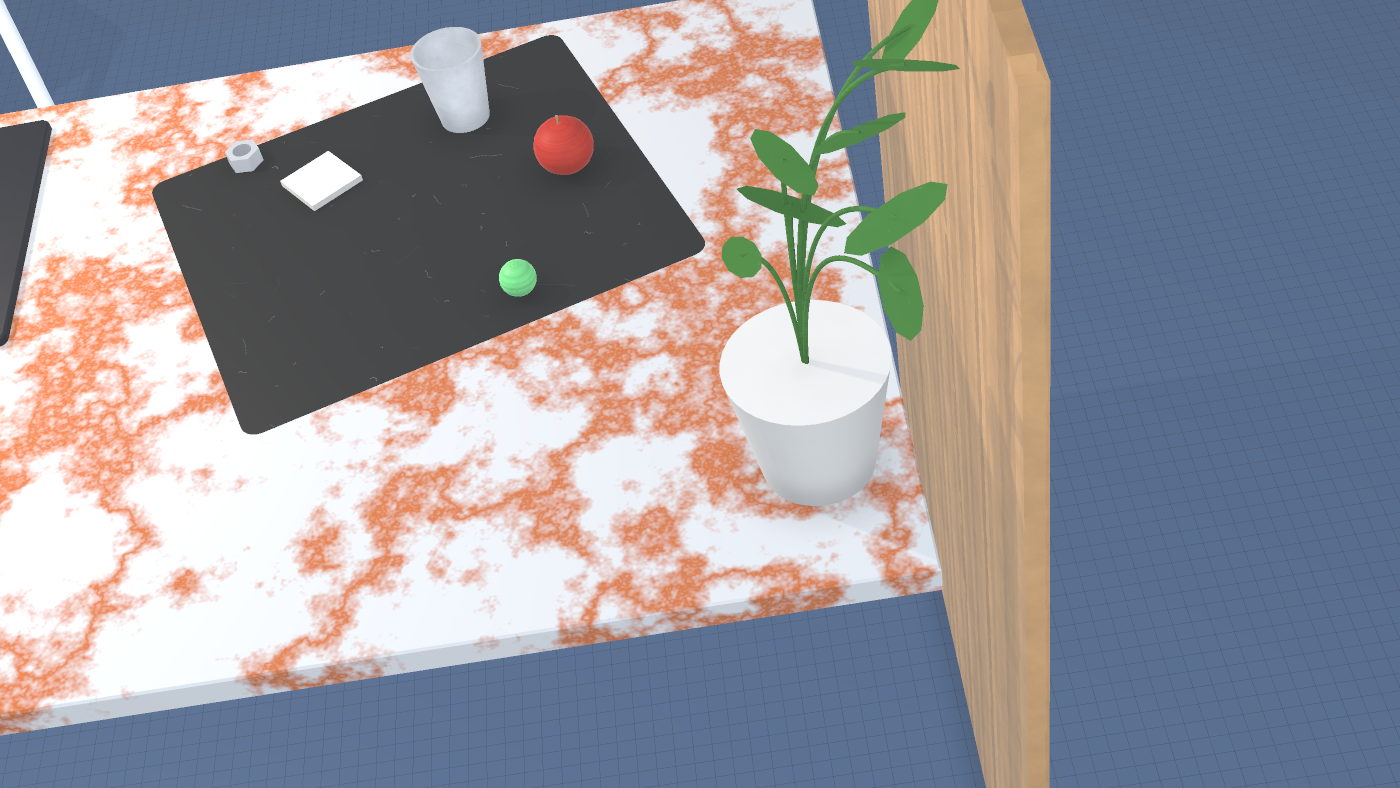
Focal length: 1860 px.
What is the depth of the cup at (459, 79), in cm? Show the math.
Real size: about 10.8 cm
Opposite edges: (437, 30), (480, 126)
Apparent size = sqrt((480 - 437)^2 + (126 - 30)^2) = 105 px
Distance = focal length * real size / apparent size = 1860 * 10.8 / 105 = 191.3 cm
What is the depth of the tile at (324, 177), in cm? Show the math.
Real size: about 6.2 cm
Opposite edges: (296, 196), (346, 164)
Apparent size = sqrt((346 - 296)^2 + (196 - 164)^2) = 59 px
Distance = focal length * real size / apparent size = 1860 * 6.2 / 59 = 195.5 cm
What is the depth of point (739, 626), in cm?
240.6
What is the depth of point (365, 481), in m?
1.633
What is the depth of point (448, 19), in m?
3.425
